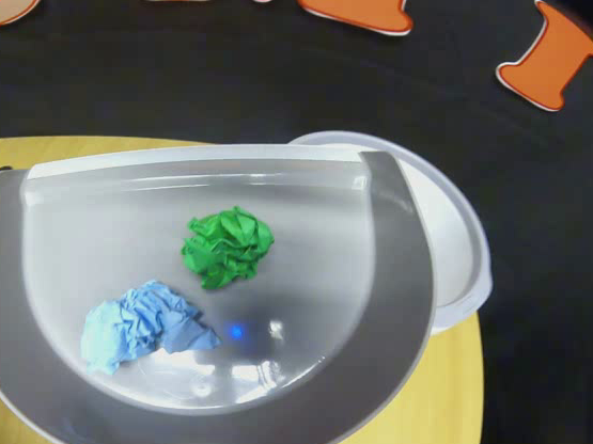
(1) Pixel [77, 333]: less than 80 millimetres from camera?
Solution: no
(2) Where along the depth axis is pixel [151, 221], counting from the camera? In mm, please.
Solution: ~148 millimetres
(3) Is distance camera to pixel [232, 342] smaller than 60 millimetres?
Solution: no
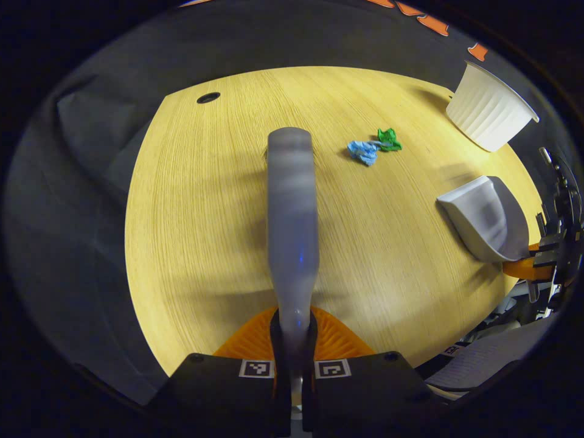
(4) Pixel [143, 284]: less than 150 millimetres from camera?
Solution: no
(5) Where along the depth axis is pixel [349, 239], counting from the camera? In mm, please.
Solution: ~222 millimetres
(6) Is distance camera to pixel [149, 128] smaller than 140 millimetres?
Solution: no
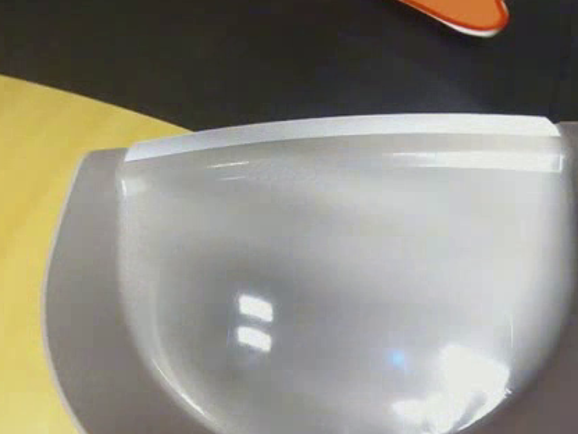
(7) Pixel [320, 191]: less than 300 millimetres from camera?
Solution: yes
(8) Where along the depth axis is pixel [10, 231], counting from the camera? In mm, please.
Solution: ~379 millimetres
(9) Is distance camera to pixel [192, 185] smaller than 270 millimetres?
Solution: yes
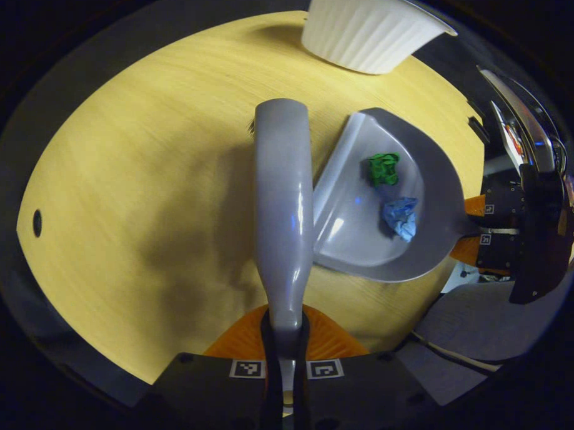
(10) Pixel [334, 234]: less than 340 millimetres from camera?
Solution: yes
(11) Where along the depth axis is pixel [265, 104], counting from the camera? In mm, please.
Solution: ~108 millimetres
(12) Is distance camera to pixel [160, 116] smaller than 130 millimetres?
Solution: no
